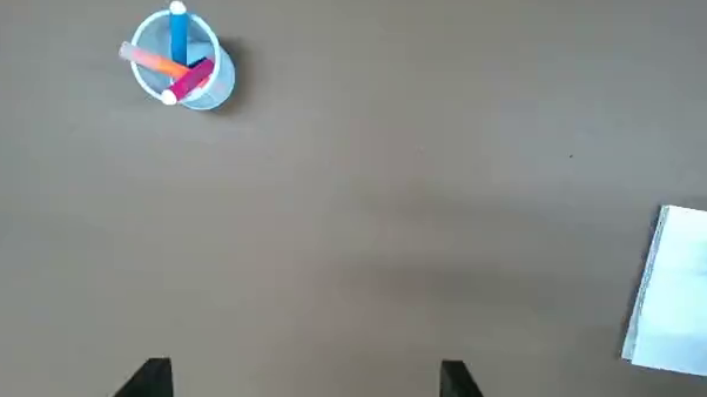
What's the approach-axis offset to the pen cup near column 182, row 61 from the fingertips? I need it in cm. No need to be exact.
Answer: Approximately 36 centimetres
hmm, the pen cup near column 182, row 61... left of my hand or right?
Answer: Left
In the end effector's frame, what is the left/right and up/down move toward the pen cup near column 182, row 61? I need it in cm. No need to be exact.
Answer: 16 centimetres left, then 18 centimetres up
